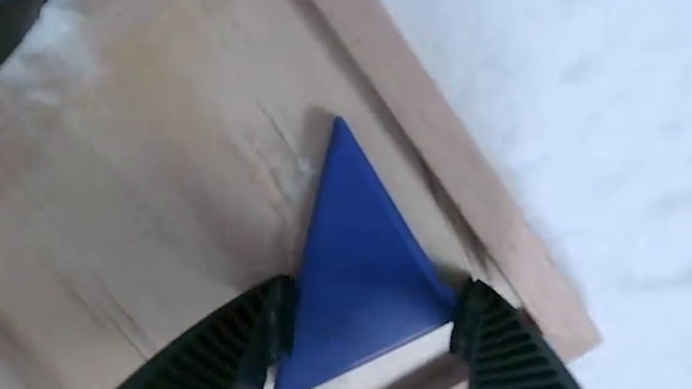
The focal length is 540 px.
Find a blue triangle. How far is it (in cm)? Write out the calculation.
Pixel: (373, 295)
Endpoints: (303, 259), (453, 292)
Size in pixels = √((453 - 303)² + (292 - 259)²) = 154 px
True size ≈ 3.3 cm
Distance from the camera = focal length × true size / size in pixels = 540 × 3.3 / 154 = 11.6 cm
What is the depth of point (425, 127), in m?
0.105
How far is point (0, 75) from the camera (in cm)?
10.5
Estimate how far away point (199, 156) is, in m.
0.109
